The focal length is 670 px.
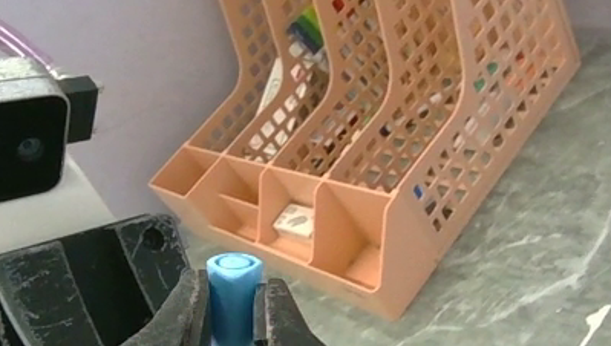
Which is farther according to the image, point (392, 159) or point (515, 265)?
point (392, 159)

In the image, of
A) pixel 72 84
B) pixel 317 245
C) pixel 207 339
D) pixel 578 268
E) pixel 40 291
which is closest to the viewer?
pixel 207 339

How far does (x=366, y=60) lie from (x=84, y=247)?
544 millimetres

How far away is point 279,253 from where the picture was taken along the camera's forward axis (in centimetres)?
62.0

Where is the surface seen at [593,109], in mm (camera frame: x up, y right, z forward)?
(56, 254, 608)

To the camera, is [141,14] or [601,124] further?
[141,14]

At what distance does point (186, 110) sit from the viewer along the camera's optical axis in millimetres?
827

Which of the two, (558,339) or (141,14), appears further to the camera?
(141,14)

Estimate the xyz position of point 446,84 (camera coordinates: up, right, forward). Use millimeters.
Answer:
(86, 138, 673)

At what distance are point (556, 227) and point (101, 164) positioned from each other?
502 millimetres

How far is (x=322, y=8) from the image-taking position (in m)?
0.653

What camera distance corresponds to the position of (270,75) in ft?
2.662

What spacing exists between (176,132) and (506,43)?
41.1 cm

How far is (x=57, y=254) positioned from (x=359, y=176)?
0.430 metres

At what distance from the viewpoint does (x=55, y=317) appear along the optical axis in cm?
18.4

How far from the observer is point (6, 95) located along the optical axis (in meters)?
0.192

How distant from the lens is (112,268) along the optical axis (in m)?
0.209

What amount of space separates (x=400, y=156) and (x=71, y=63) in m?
0.375

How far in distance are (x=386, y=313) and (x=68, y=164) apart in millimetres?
366

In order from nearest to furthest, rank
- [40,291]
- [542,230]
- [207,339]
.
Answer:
[207,339] → [40,291] → [542,230]

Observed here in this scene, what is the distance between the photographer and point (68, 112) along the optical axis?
207 millimetres

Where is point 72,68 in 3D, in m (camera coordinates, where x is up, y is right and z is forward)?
(0.116, -0.259, 0.730)

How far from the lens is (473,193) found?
0.587m
